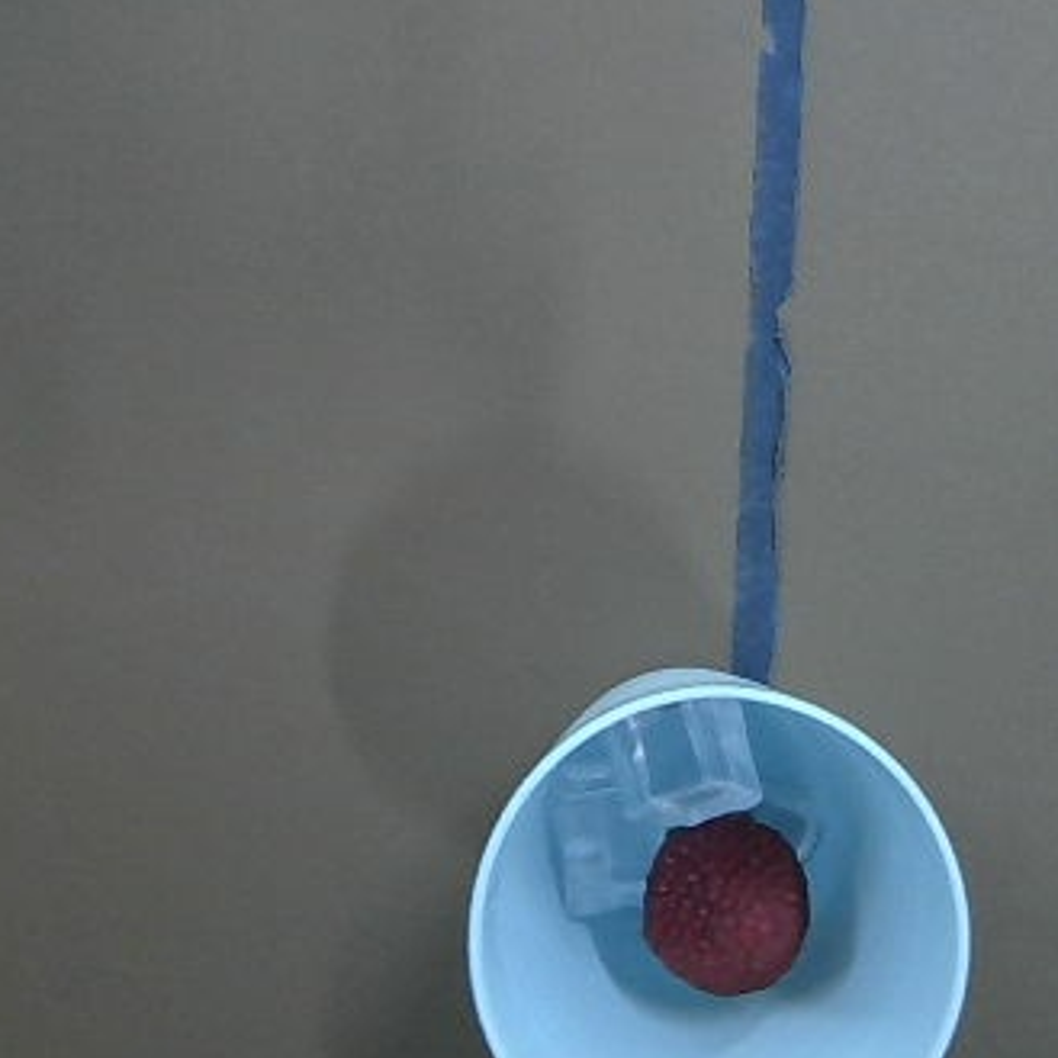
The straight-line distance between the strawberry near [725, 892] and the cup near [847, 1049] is 4.1 centimetres.
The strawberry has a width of 3.2 centimetres.
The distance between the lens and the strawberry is 28.8 centimetres.
